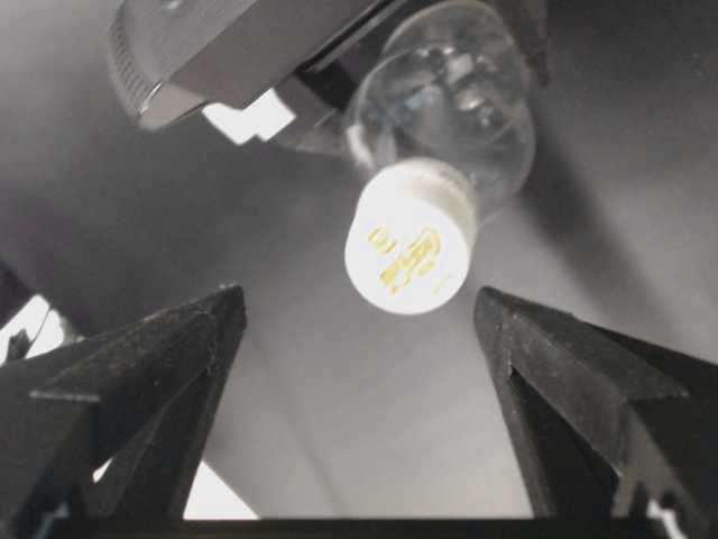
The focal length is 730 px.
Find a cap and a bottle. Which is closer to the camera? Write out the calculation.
Cap: pixel (415, 227), depth ~ 17.7 cm
Bottle: pixel (440, 126), depth ~ 22.9 cm
Compare the depths: 17.7 < 22.9
Closer to the camera: cap
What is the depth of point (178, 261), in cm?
43.2
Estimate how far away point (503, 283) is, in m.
0.397
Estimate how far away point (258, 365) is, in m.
0.458
